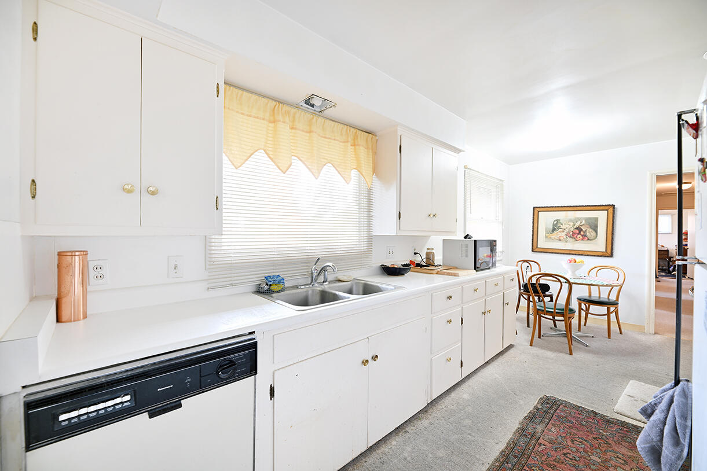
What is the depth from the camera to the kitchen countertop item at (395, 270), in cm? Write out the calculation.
Opposite edges: (380, 268), (411, 268)
Actual size across the line of sight ~ 26.5 cm
Size in the image = 411 - 380 = 31 px
Focal length ~ 270 px
Depth = focal length * actual size / size in the image = 270 * 26.5 / 31 = 230.8 cm
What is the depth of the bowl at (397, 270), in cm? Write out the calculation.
Opposite edges: (380, 269), (411, 267)
Actual size across the line of sight ~ 26.7 cm
Size in the image = sqrt((411 - 380)**2 + (269 - 267)**2) = 31 px
Depth = focal length * actual size / size in the image = 270 * 26.7 / 31 = 232.5 cm
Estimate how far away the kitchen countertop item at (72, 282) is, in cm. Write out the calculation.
Opposite edges: (72, 250), (71, 322)
Actual size across the line of sight ~ 29.6 cm
Size in the image = sqrt((72 - 71)**2 + (322 - 250)**2) = 72 px
Depth = focal length * actual size / size in the image = 270 * 29.6 / 72 = 111.0 cm
